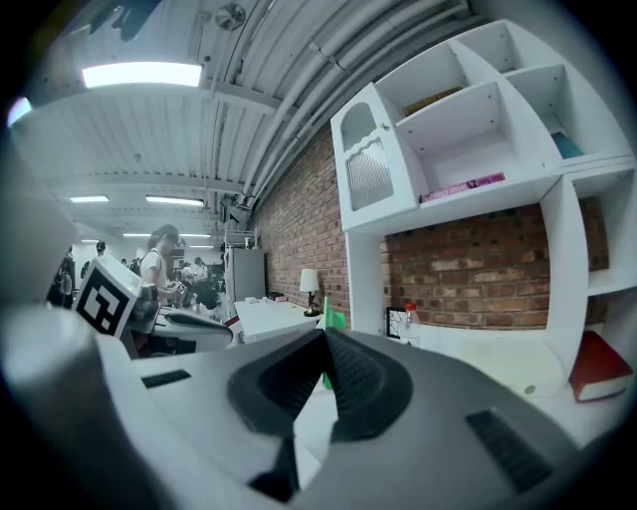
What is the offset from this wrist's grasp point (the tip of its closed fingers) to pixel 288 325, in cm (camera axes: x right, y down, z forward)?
(-23.5, 44.8, 87.2)

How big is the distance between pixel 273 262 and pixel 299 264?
831mm

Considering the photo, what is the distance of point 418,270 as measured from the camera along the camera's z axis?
2.100 ft

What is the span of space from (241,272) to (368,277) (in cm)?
208.2

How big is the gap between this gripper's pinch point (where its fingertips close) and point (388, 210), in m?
0.434

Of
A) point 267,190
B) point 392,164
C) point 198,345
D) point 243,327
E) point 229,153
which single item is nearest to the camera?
point 198,345

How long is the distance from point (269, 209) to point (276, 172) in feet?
2.180

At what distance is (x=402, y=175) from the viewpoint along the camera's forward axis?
0.388 metres

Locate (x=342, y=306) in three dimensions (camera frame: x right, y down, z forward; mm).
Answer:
(147, 381, 1048)

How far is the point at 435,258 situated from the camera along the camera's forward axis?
22.72 inches

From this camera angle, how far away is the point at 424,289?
2.012 feet

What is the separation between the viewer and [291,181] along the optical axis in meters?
1.798

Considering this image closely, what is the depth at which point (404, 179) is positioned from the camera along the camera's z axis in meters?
0.384

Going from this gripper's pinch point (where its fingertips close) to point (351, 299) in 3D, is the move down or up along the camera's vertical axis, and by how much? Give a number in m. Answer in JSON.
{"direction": "down", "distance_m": 0.126}

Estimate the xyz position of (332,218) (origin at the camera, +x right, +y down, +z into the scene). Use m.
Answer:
(0.081, -0.276, 1.147)

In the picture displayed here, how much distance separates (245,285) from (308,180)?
176.0cm

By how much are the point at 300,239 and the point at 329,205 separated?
539 millimetres

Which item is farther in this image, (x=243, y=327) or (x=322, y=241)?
(x=322, y=241)

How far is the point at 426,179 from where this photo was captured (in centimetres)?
53.0

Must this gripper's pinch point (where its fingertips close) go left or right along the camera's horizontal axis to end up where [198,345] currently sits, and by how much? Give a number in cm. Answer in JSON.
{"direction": "left", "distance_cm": 13.9}

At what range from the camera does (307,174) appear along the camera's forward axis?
148.0 centimetres

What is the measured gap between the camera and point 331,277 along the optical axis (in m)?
1.152

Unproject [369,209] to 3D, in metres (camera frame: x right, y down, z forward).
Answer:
(0.163, -0.153, 0.493)

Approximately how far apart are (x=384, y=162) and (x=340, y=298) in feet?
2.941

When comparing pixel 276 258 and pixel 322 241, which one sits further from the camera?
pixel 276 258

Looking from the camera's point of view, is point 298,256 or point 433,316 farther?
point 298,256

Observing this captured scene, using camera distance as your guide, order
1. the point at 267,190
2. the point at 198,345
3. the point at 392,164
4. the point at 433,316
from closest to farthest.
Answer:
the point at 198,345
the point at 392,164
the point at 433,316
the point at 267,190
